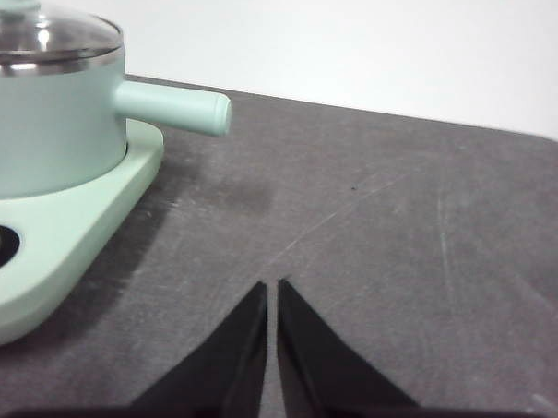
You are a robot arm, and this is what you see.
In the end effector frame, the vertical misalignment between the approach axis and the lid at x=11, y=28 is 8 centimetres up.
